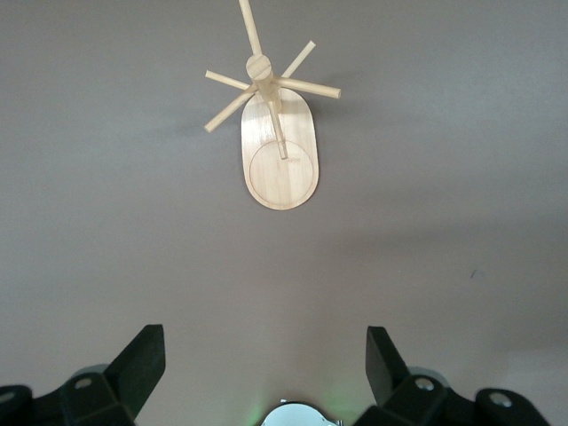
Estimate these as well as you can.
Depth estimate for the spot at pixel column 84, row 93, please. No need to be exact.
Somewhere near 0.63 metres.

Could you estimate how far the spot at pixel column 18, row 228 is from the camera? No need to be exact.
0.67 metres, roughly.

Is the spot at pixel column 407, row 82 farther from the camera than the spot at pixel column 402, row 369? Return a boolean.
true

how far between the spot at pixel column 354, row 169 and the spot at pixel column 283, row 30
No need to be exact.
Just about 0.28 metres.

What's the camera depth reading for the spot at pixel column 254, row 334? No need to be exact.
The depth is 0.70 metres.

